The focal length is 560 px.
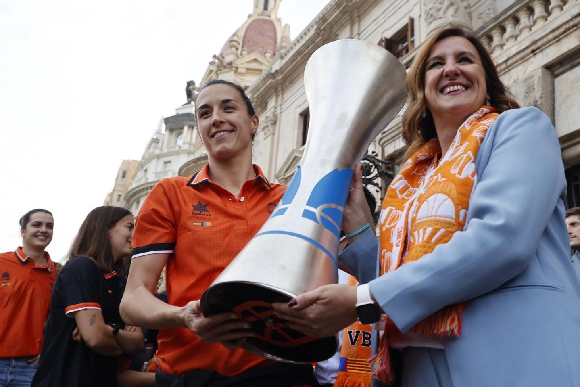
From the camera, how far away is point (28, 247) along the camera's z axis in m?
4.39

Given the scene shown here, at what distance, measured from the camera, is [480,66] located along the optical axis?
1.70 meters

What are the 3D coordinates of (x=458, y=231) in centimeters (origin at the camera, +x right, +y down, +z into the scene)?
(38, 9, 125)

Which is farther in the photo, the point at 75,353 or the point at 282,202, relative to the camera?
the point at 75,353

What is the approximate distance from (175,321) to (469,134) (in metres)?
0.96

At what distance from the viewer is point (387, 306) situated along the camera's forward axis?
3.90 feet

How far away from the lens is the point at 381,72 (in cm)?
174

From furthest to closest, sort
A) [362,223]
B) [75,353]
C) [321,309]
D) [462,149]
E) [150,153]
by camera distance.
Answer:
[150,153] → [75,353] → [362,223] → [462,149] → [321,309]

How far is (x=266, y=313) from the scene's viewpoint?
1.29 meters

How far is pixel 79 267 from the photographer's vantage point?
312 cm

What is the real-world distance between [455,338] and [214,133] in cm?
130

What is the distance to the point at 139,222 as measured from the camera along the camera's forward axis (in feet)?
6.38

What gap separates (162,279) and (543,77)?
22.6ft

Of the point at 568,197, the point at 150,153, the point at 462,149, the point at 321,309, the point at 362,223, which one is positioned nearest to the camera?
the point at 321,309

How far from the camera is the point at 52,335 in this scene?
300 cm

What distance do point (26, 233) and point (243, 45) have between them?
29716 millimetres

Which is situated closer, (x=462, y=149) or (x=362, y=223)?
(x=462, y=149)

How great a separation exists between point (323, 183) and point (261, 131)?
626 inches

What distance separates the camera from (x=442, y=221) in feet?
4.33

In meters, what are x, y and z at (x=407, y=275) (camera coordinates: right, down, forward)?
(0.25, 0.18, 1.20)

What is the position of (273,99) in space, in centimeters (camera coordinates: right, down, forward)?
(-48, -285, 1728)

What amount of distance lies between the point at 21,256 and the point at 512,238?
4.00 m

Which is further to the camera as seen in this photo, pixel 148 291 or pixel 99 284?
pixel 99 284
